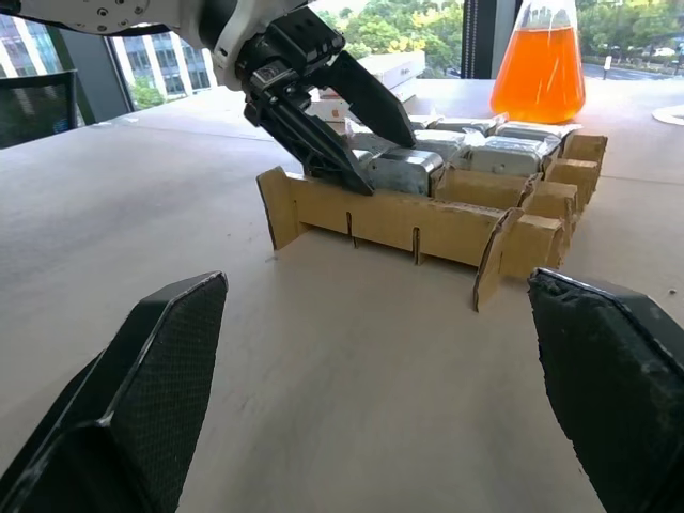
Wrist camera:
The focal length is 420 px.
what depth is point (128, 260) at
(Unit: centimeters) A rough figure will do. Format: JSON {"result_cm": 28}
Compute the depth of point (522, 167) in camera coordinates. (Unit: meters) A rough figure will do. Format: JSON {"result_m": 0.25}
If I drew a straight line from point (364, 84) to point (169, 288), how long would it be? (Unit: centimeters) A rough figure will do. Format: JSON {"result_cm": 22}
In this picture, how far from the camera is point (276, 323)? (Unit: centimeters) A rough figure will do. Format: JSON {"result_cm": 21}
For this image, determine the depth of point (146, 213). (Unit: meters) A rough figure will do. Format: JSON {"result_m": 0.35}
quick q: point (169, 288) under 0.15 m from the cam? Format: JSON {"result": true}
